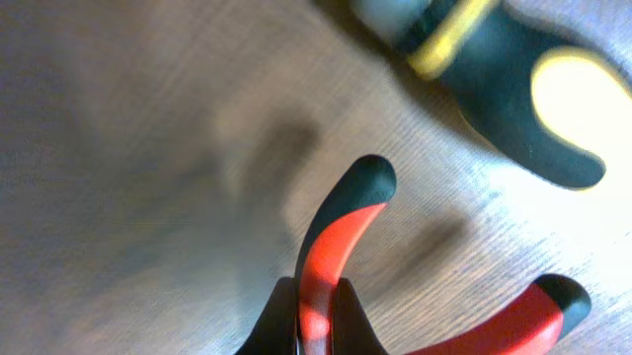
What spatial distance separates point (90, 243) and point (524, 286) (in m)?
0.17

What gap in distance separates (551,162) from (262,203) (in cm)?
8.5

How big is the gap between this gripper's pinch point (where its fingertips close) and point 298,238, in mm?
26

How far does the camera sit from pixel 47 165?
0.11 meters

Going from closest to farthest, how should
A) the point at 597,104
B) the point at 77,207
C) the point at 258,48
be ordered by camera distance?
the point at 597,104 → the point at 258,48 → the point at 77,207

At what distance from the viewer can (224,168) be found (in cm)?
10.9

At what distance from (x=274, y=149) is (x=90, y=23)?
2.59 inches

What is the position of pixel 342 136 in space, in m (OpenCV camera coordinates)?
(0.009, -0.013, 0.104)

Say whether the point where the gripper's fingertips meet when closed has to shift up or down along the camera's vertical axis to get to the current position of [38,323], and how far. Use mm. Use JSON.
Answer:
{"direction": "down", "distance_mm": 28}

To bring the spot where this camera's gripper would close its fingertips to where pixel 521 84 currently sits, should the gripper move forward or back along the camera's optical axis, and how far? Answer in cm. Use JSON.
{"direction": "back", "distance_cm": 2.3}

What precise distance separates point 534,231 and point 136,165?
142 mm

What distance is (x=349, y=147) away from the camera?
0.10 m

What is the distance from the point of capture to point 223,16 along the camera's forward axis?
9.3 centimetres

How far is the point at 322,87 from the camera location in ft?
0.32

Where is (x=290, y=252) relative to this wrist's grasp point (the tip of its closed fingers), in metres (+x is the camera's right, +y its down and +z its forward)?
(-0.008, -0.006, 0.025)

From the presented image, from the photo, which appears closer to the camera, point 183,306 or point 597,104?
point 597,104

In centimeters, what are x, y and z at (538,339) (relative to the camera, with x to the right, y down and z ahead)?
(6.2, 4.5, 8.8)

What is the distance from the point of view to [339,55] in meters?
0.10

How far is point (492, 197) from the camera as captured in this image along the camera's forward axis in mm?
110

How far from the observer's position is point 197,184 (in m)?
0.11

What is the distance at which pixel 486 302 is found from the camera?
0.12 m

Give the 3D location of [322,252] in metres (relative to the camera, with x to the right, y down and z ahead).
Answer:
(0.002, 0.019, 0.078)

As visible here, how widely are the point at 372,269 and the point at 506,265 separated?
0.163 feet

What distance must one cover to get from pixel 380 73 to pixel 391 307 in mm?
89

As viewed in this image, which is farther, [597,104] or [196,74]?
[196,74]

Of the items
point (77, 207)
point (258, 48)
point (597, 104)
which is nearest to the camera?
point (597, 104)
